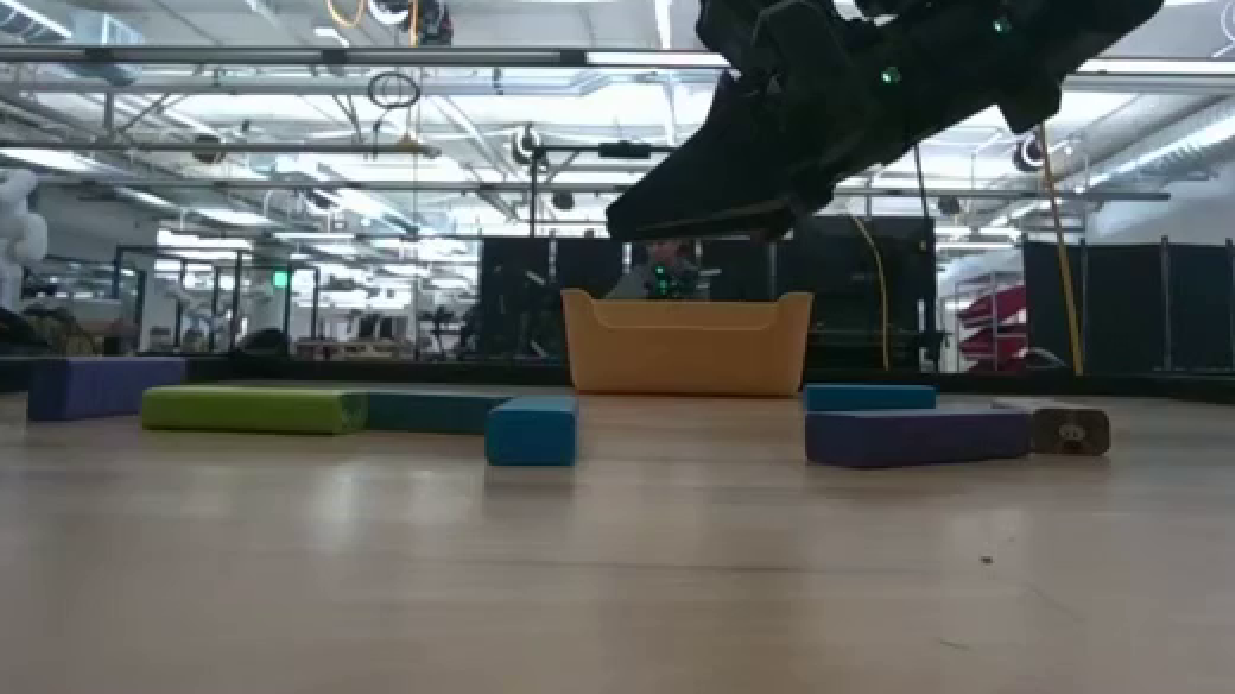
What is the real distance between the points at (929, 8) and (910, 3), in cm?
2.9
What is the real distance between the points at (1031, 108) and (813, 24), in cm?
15.2
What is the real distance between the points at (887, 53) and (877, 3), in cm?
6.2
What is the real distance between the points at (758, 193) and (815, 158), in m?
0.043
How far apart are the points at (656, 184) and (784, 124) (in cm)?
6.1
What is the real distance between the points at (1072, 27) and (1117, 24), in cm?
1.9
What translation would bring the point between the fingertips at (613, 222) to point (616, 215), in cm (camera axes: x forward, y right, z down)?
-1.4, 0.2, -0.2
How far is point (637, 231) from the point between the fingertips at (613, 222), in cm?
1.5
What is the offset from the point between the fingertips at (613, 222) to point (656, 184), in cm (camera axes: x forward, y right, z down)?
-1.7, 2.0, -1.5
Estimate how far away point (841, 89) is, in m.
0.269
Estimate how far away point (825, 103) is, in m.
0.267
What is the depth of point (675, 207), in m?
0.333
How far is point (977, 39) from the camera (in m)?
0.345
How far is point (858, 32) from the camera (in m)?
0.348
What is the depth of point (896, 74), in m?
0.340
